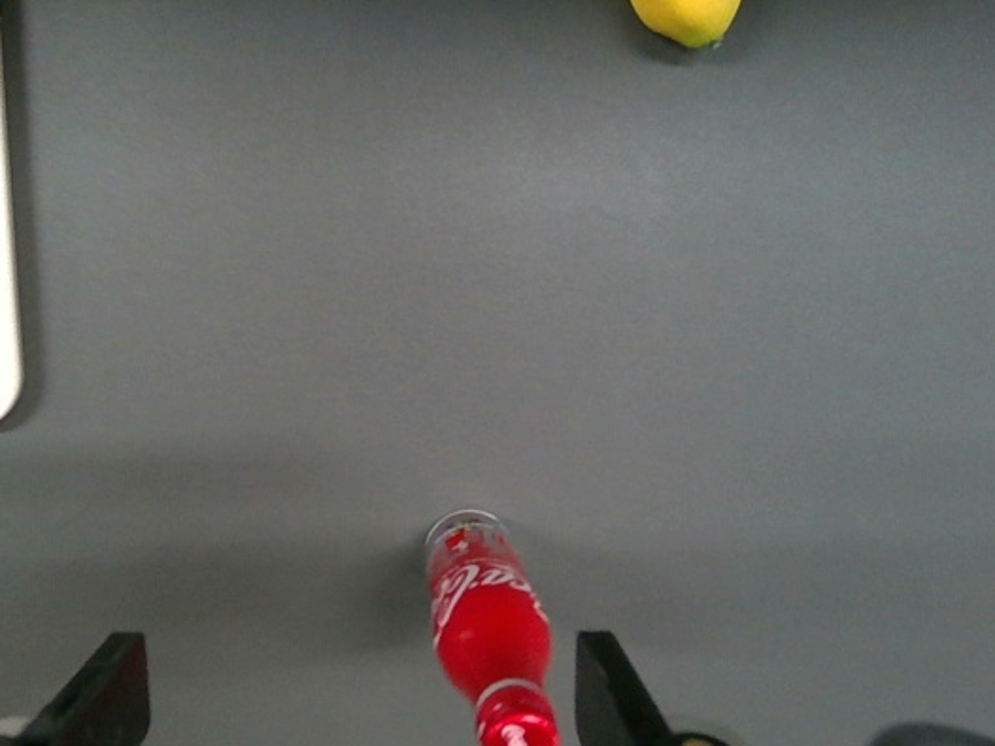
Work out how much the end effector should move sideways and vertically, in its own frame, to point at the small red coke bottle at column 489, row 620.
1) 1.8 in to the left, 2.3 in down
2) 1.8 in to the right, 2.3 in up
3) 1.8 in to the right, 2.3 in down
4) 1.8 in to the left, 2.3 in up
3) 1.8 in to the right, 2.3 in down
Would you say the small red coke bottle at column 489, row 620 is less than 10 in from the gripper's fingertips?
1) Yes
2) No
1) Yes
